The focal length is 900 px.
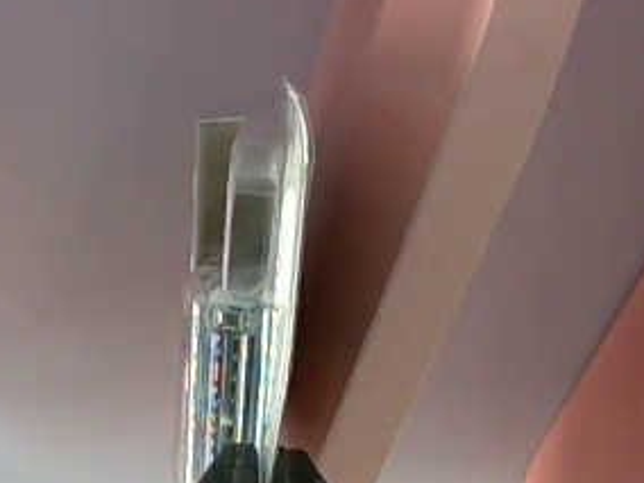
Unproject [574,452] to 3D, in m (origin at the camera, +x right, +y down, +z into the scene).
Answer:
(0.121, 0.101, 0.427)

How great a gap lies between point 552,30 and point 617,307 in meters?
0.289

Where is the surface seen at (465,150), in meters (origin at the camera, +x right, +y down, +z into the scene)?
(0.026, -0.016, 0.165)

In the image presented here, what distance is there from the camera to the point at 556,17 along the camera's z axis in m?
0.157

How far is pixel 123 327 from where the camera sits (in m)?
0.415

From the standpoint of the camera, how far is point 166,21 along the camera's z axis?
34.6 cm

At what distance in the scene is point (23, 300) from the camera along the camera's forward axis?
0.404 metres

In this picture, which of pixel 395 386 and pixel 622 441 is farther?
pixel 622 441

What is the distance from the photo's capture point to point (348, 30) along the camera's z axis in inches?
11.95

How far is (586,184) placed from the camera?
15.27 inches

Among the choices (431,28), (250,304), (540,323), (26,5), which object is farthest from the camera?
(540,323)

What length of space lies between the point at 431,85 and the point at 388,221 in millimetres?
29

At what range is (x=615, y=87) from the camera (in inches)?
14.44

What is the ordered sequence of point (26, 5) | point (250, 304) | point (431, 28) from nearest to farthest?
1. point (250, 304)
2. point (431, 28)
3. point (26, 5)

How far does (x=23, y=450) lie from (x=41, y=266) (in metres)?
0.115

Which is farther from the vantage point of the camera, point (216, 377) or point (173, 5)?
point (173, 5)

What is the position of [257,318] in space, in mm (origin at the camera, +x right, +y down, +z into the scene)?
(-11, 13, 150)

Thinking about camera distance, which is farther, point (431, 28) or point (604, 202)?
point (604, 202)

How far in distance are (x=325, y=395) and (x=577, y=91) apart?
20.8 cm

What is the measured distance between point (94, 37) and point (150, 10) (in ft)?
0.081

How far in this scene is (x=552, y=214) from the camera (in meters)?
0.394

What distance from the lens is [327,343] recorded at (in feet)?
0.716

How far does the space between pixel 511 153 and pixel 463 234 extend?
0.018m
